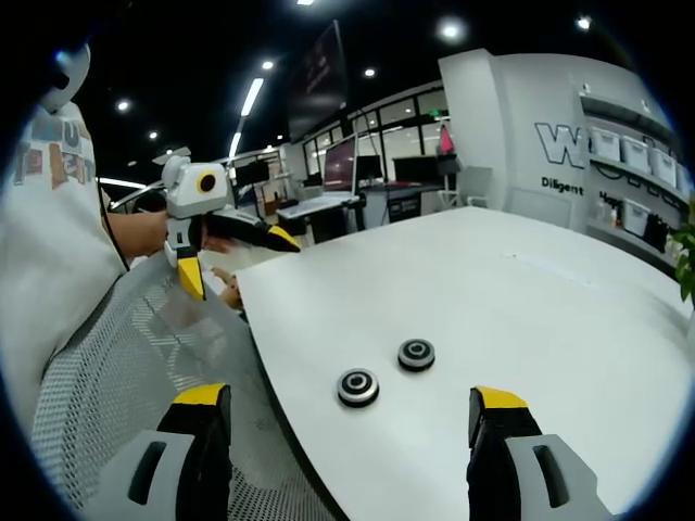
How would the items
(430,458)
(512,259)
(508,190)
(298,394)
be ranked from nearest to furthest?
1. (430,458)
2. (298,394)
3. (512,259)
4. (508,190)

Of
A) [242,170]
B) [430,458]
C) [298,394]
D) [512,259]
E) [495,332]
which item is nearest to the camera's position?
[430,458]

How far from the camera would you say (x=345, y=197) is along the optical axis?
2.640ft

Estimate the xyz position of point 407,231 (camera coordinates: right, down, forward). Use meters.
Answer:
(0.188, -0.141, 0.729)

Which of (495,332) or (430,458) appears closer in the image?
(430,458)

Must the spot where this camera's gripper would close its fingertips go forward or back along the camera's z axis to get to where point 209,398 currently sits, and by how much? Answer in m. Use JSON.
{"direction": "back", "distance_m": 0.046}

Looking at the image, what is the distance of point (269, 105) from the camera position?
2.735 m

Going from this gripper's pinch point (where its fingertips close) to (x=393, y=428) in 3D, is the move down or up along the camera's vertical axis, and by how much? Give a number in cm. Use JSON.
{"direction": "down", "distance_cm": 8.3}

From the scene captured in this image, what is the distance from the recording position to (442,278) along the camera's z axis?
0.423 meters

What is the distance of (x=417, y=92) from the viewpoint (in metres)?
2.471

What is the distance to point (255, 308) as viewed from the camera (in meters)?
0.402

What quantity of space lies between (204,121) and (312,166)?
258.0cm

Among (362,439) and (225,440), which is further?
(362,439)

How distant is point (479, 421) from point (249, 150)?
17.297ft

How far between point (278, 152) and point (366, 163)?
282.9 cm

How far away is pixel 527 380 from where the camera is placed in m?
0.185

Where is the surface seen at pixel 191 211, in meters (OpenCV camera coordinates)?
(-0.190, -0.076, 0.220)

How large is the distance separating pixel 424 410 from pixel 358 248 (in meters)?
0.493

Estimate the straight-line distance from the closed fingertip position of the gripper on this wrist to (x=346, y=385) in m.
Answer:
0.101

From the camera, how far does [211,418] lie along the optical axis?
66mm

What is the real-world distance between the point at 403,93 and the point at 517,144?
2033 millimetres

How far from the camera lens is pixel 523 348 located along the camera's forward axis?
227mm

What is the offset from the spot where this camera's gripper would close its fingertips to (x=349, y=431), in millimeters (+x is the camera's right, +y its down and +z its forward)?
(-5, 87, 56)

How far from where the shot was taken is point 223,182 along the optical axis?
24.3 centimetres

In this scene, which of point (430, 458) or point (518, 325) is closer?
point (430, 458)

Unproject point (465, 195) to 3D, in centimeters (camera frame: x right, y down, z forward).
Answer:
(123.6, -84.8, 214.9)

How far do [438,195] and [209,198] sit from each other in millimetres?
2337
